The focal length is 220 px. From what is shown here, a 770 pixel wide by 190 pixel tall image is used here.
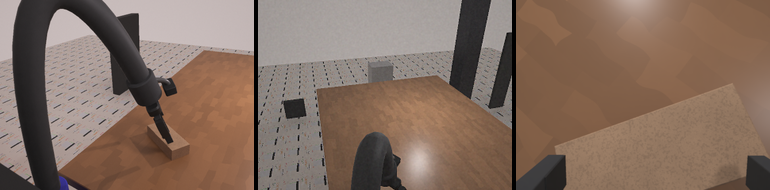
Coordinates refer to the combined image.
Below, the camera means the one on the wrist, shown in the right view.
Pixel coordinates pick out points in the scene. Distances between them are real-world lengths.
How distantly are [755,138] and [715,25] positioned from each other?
0.119m

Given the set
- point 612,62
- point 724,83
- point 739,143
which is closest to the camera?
point 739,143

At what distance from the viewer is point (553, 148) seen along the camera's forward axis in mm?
206

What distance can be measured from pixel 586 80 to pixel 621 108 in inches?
1.90

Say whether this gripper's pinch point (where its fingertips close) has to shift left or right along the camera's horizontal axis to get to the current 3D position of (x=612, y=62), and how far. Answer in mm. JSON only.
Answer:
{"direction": "left", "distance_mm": 39}

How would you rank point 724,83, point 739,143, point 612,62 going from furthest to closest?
point 612,62
point 724,83
point 739,143

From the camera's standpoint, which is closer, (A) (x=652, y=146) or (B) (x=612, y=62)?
(A) (x=652, y=146)

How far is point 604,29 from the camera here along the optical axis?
23.5 cm

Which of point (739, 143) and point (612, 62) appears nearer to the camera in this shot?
point (739, 143)

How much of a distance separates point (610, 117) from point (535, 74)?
0.101 m

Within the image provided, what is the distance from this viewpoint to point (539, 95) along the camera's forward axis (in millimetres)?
225

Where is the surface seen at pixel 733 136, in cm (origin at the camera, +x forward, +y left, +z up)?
(14.7, -6.1, -2.8)

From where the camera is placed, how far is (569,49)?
9.26 inches

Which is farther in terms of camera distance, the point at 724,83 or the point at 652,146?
the point at 724,83

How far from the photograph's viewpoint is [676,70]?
0.207 meters

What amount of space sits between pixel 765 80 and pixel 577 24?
200 millimetres

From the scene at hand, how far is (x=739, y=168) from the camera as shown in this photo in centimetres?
14.1

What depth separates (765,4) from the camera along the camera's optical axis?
21.0 centimetres

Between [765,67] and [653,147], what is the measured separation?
0.125 metres

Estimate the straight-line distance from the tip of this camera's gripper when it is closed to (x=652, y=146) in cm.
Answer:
3.3

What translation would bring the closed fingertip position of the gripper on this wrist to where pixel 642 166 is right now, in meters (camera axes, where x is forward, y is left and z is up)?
(0.030, 0.008, -0.008)

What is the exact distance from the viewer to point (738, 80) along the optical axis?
19.3 cm

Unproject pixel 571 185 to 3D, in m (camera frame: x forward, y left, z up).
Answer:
(0.157, 0.052, -0.065)

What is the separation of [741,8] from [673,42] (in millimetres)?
74

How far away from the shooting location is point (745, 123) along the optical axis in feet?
0.485

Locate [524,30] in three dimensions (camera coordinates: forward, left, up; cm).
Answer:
(25.4, 13.8, 7.6)
